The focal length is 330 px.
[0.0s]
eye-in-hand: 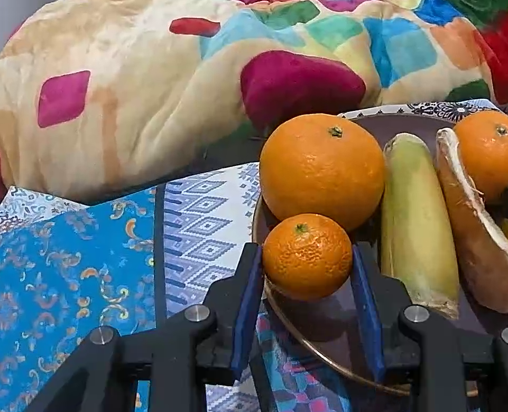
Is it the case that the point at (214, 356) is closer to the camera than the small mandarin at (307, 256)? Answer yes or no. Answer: yes
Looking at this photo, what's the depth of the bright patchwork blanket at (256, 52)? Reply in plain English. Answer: Measured from the camera, the bright patchwork blanket at (256, 52) is 34.2 cm away.
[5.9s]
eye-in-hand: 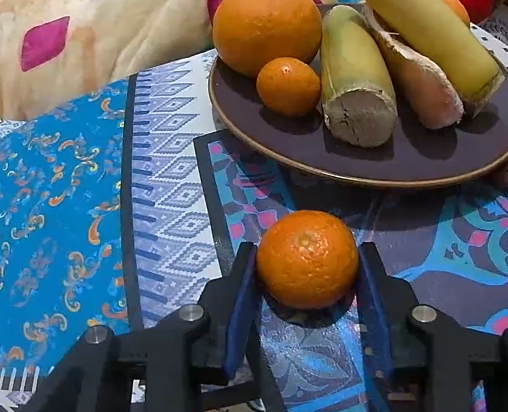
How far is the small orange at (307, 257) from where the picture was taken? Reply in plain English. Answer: The estimated depth of the small orange at (307, 257) from the camera is 10.3 cm.
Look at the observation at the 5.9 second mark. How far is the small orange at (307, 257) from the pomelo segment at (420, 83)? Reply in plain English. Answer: distance from the small orange at (307, 257) to the pomelo segment at (420, 83) is roughly 9.9 cm
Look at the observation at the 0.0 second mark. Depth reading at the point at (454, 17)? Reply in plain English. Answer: Seen from the camera, the point at (454, 17) lies at a depth of 42.3 cm.
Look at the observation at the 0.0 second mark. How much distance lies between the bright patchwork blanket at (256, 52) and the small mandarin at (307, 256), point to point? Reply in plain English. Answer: In the real scene, the bright patchwork blanket at (256, 52) and the small mandarin at (307, 256) are separated by 30.5 cm, point to point.
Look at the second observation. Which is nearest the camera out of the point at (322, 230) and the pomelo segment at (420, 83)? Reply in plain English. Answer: Comparing the point at (322, 230) with the pomelo segment at (420, 83), the nearer to the camera is the point at (322, 230).
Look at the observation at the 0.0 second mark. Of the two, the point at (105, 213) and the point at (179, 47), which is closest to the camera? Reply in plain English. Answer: When the point at (105, 213) and the point at (179, 47) are compared by distance to the camera, the closer is the point at (105, 213).
